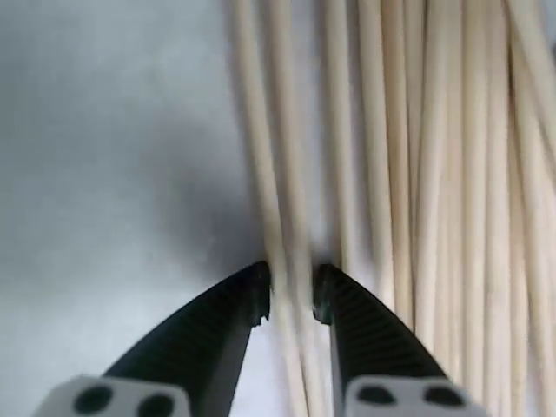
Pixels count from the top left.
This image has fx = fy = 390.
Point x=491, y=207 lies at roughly 129 millimetres from the camera.
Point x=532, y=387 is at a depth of 148 millimetres.
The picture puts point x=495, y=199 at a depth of 129 millimetres.
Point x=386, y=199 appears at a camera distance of 125 millimetres.
